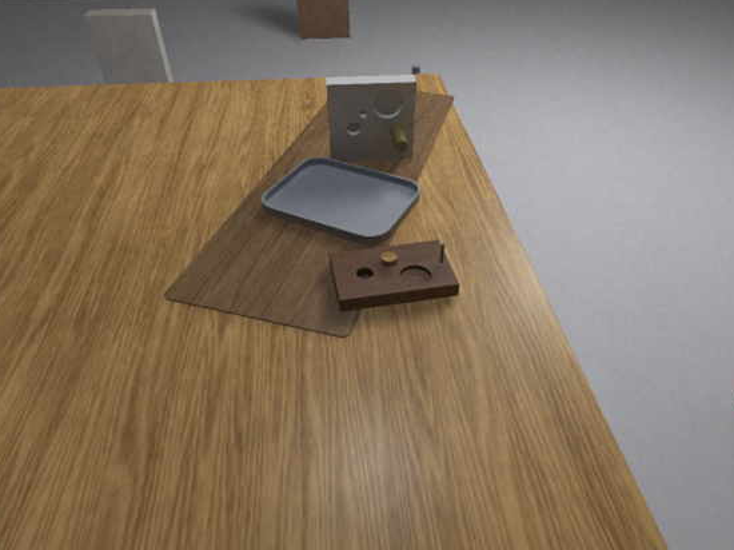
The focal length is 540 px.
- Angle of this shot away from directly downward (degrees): 49 deg
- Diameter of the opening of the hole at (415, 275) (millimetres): 36 mm
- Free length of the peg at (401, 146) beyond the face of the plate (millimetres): 54 mm
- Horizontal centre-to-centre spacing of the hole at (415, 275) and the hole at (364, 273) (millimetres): 57 mm
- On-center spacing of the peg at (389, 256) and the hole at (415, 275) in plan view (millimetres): 38 mm
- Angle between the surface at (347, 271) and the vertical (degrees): 90 deg
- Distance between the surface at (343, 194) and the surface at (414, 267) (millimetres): 193 mm
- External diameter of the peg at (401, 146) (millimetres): 19 mm
